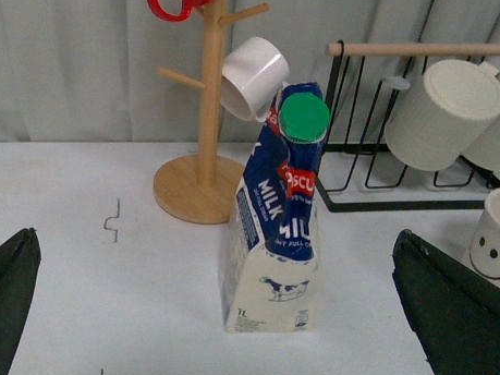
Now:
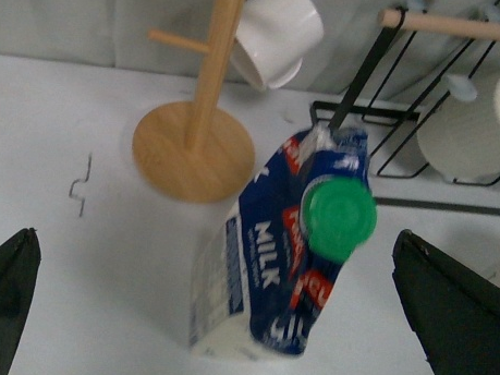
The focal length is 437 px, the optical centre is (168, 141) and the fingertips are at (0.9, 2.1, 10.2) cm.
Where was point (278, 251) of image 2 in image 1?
[278, 194]
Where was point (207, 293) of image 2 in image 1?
[231, 259]
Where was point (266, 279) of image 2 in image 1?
[272, 214]
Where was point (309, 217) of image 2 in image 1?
[283, 117]
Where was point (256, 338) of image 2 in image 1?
[271, 251]
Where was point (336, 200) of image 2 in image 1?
[299, 104]
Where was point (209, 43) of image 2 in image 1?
[204, 80]
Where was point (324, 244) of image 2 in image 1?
[297, 132]
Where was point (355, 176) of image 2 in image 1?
[309, 90]
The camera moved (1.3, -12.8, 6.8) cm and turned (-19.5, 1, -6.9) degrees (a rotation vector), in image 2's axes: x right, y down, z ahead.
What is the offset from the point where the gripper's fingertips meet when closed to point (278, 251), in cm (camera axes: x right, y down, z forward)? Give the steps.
Same point in image 1: (278, 194)
Lens distortion: small
Without the rotation = (278, 194) rotated by (19.5, -1, 6.9) degrees = (273, 57)
Parallax in y = 57 - 251 = -194 px
Pixels from centre = 57 - 141 = -84 px
Depth = (focal length * move down - pixels from centre * move ahead) / parallax = (437 * (-12.8) - (-84) * 6.8) / (-194) = (-5593.6 - (-571.2)) / (-194) = -5022.4 / (-194) = 25.9 cm
Right of the camera = (x - centre x) * depth / focal length = (278 - 168) * 25.9 / 437 = 6.5 cm
Down from the camera = (y - centre y) * depth / focal length = (251 - 141) * 25.9 / 437 = 6.5 cm
From the fingertips = (right, down, depth) - fingertips = (6.5, 6.5, 25.9) - (0.9, 2.1, 10.2) = (5.6, 4.4, 15.7) cm
If I closed now, would that point be between the fingertips? no
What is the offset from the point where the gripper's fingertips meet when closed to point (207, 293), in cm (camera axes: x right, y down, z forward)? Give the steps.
Same point in image 1: (231, 259)
Lens distortion: small
Without the rotation = (231, 259) rotated by (19.5, -1, 6.9) degrees = (216, 114)
Parallax in y = 114 - 293 = -179 px
Pixels from centre = 114 - 141 = -27 px
Depth = (focal length * move down - pixels from centre * move ahead) / parallax = (437 * (-12.8) - (-27) * 6.8) / (-179) = (-5593.6 - (-183.6)) / (-179) = -5410 / (-179) = 30.2 cm
Right of the camera = (x - centre x) * depth / focal length = (207 - 168) * 30.2 / 437 = 2.7 cm
Down from the camera = (y - centre y) * depth / focal length = (293 - 141) * 30.2 / 437 = 10.5 cm
From the fingertips = (right, down, depth) - fingertips = (2.7, 10.5, 30.2) - (0.9, 2.1, 10.2) = (1.8, 8.4, 20.0) cm
If I closed now, would that point be between the fingertips? no
